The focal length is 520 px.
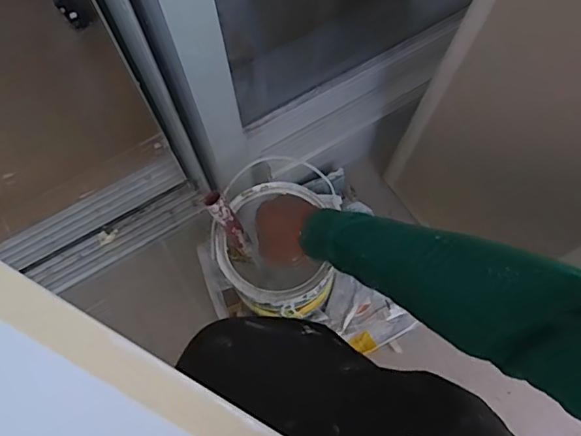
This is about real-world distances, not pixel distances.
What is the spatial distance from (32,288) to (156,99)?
0.409m

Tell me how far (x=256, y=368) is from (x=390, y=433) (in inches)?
4.34

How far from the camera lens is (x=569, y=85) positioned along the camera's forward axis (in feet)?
2.126

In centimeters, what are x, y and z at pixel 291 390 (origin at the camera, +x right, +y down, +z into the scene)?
(0.1, 13.0, 38.9)

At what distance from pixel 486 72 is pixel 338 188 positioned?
29.5cm

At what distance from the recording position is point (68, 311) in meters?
0.294

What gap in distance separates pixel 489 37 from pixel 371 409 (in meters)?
0.544

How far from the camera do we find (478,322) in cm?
42.7

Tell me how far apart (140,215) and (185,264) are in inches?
4.73

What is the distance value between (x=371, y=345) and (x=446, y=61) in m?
0.446

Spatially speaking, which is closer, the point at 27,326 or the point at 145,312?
the point at 27,326

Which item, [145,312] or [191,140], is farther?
[145,312]

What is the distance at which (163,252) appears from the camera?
2.999 ft

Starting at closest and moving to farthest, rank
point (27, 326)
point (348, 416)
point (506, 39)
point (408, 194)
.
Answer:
point (27, 326)
point (348, 416)
point (506, 39)
point (408, 194)

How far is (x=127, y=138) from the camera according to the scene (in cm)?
103.1

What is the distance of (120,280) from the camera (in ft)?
2.956

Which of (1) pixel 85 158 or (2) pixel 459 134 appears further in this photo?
(1) pixel 85 158

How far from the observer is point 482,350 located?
1.414 ft

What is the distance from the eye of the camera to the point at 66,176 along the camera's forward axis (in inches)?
38.00

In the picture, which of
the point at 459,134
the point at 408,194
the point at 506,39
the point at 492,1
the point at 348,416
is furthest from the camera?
the point at 408,194

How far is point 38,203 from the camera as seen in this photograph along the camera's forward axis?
932 mm

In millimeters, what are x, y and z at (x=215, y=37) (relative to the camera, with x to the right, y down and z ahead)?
(-77, -185, 530)

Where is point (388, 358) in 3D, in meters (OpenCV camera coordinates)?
(0.157, 0.226, 0.827)
